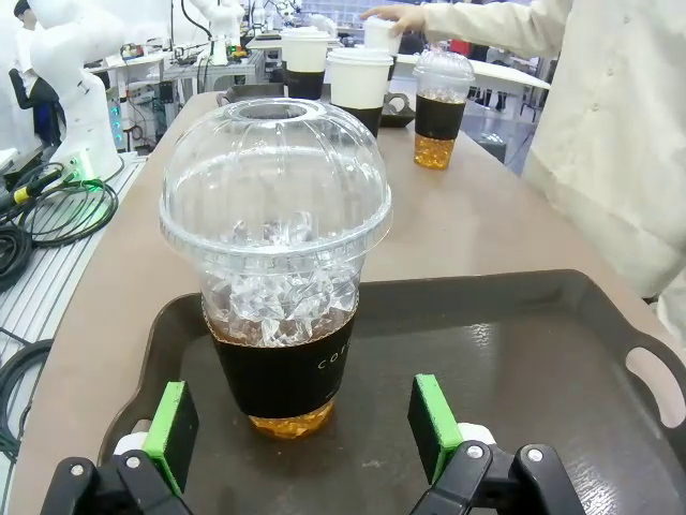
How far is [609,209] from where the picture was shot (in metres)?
0.48

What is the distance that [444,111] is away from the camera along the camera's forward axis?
0.51m

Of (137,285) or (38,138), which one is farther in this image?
(38,138)

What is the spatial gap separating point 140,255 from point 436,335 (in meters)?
0.29

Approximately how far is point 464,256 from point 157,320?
29.6 centimetres

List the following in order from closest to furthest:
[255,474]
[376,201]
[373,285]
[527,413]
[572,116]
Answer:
[376,201]
[255,474]
[527,413]
[373,285]
[572,116]

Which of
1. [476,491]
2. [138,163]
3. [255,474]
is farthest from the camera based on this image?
[138,163]

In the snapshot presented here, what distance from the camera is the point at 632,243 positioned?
450 millimetres

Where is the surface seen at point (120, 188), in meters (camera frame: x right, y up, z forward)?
(-0.501, 0.178, 0.764)

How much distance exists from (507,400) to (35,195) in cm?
90.5

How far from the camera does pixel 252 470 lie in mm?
199

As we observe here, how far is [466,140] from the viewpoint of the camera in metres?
0.71

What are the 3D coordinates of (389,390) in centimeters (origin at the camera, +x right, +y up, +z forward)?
(3.1, -8.3, 25.2)

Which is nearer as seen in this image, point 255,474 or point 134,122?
point 255,474

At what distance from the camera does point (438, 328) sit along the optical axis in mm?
299

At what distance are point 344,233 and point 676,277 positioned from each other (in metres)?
0.59

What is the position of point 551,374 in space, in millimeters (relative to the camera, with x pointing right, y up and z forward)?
(162, -83, 264)

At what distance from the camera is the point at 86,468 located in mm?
72

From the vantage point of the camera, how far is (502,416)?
0.771 feet

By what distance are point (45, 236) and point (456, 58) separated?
2.599ft

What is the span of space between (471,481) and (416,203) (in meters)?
0.43

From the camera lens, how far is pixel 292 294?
13.5 centimetres

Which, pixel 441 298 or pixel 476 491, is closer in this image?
pixel 476 491
